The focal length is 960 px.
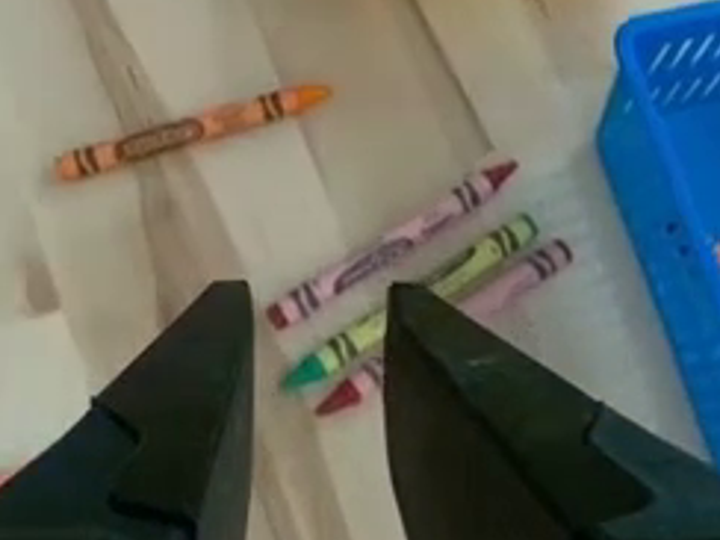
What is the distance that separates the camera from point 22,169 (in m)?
0.290

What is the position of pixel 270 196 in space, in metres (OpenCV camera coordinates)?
(-0.029, -0.023, 0.300)

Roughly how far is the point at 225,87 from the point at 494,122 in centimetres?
8.8

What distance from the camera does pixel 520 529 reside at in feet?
0.241

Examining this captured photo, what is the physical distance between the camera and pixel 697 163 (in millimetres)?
320

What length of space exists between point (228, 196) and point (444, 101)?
7.7 centimetres

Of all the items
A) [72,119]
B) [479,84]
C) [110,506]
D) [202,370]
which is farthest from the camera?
[479,84]

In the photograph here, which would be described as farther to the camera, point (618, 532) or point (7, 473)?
point (7, 473)

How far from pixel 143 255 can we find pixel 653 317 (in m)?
0.157

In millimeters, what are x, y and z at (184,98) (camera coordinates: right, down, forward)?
(-57, -55, 303)

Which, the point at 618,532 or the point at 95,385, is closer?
the point at 618,532

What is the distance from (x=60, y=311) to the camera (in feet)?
0.926

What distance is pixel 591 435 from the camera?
0.075 metres

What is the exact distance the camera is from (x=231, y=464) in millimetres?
78

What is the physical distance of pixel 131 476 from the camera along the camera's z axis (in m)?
0.064

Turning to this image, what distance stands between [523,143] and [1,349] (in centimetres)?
17.5

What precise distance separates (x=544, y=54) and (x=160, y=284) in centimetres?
14.8

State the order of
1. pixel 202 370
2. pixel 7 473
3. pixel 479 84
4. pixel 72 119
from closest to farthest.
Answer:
1. pixel 202 370
2. pixel 7 473
3. pixel 72 119
4. pixel 479 84

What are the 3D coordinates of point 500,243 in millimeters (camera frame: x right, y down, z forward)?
(42, -9, 300)

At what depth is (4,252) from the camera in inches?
11.15

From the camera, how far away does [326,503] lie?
282 mm
